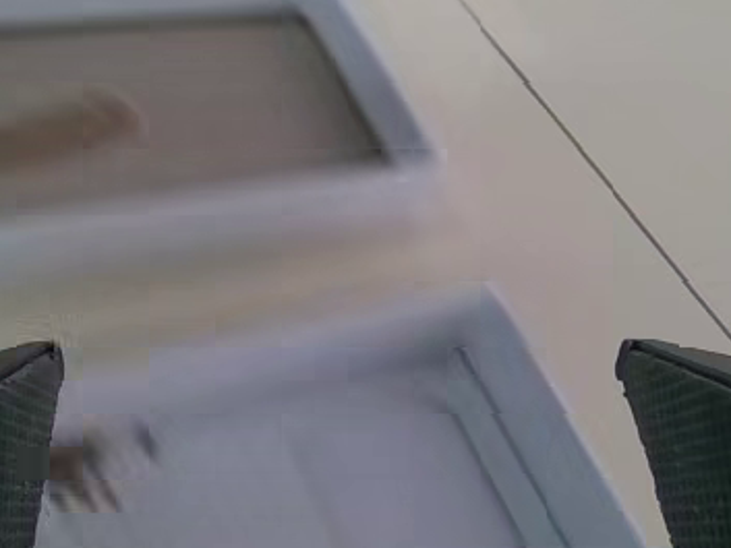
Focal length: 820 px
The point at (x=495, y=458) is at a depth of 206 millimeters.
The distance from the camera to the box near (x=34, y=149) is 217 millimeters.
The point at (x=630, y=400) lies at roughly 105 millimeters from the camera.
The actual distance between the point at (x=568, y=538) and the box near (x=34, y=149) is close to 170 millimeters.
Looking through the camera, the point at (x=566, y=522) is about 196 millimeters away.
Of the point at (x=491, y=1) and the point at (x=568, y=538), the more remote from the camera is the point at (x=491, y=1).
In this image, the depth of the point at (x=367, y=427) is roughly 199 millimeters.
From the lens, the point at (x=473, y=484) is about 199 millimeters away.
